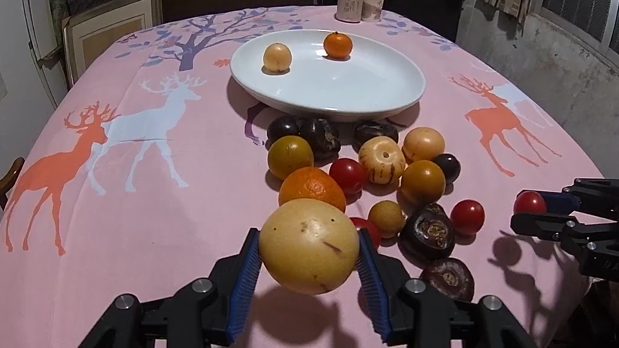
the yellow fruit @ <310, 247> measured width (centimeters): 4.1
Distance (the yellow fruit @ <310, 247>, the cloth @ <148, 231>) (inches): 5.7
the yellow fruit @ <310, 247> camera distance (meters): 0.097
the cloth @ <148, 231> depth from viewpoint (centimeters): 17.3
